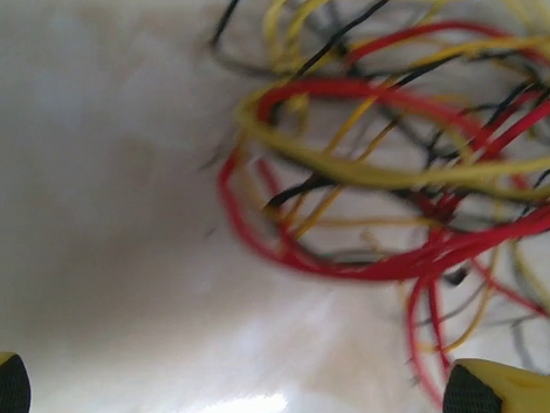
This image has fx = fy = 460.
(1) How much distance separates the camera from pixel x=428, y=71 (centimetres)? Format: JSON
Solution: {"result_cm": 18.3}
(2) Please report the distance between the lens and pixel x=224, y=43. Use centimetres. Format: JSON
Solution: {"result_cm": 13.8}
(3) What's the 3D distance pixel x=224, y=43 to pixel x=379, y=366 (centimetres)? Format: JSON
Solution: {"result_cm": 12.4}
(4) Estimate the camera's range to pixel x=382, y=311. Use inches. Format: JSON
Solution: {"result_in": 6.7}
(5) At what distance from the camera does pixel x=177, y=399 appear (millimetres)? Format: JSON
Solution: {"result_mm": 131}
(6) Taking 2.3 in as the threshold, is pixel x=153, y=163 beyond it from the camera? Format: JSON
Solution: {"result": true}
